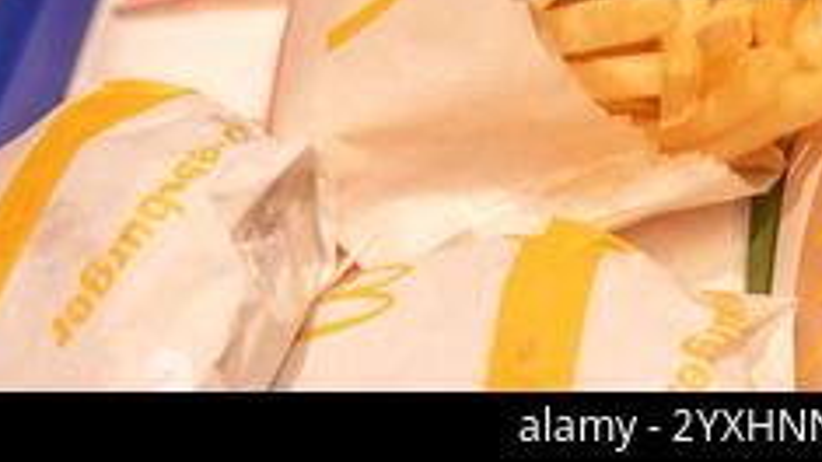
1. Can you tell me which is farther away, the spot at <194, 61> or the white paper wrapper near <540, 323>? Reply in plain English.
The spot at <194, 61> is further away.
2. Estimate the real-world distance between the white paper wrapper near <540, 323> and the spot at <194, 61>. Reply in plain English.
Estimated: 7 inches.
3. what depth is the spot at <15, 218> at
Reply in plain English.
The depth is 20 inches.
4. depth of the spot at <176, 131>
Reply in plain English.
Looks like 20 inches.
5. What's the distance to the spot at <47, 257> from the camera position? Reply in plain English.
Approximately 19 inches.
